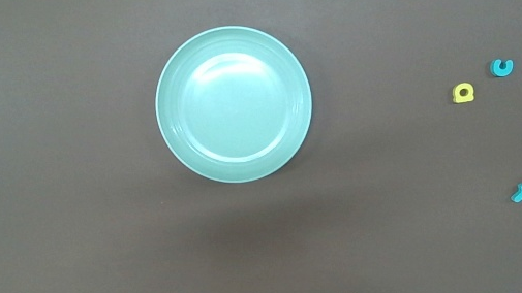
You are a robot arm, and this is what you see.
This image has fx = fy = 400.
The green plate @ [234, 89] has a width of 196 mm.
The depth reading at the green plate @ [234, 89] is 523 mm.
